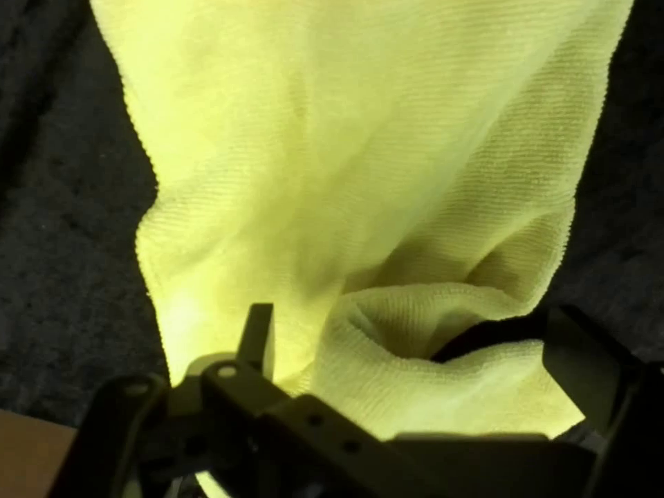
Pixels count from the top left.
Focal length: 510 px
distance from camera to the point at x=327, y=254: 17.3 cm
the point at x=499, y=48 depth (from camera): 13.5 cm
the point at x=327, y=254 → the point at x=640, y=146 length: 10.6 cm
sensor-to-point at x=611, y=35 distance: 14.0 cm
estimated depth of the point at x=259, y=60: 14.1 cm
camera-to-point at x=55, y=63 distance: 15.5 cm
